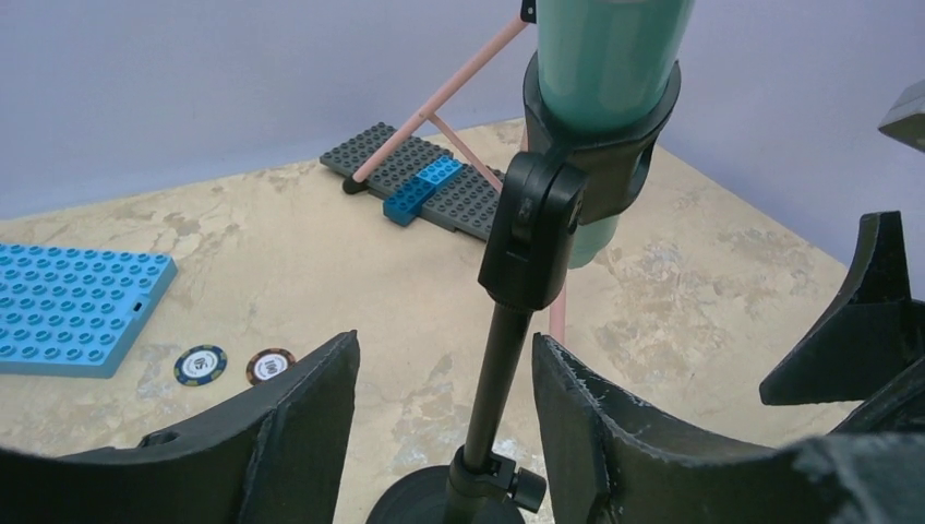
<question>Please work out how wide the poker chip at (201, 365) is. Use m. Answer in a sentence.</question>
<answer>A grasp on the poker chip at (201, 365) requires a jaw opening of about 0.041 meters.</answer>
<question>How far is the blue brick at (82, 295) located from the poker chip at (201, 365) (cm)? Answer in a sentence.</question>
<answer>The 3D distance between the blue brick at (82, 295) and the poker chip at (201, 365) comes to 13.1 centimeters.</answer>
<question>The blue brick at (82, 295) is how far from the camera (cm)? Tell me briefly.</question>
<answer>The blue brick at (82, 295) sits 40.9 centimeters from the camera.</answer>
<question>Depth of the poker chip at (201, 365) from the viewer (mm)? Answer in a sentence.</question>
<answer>The z-distance from the camera to the poker chip at (201, 365) is 392 millimeters.</answer>
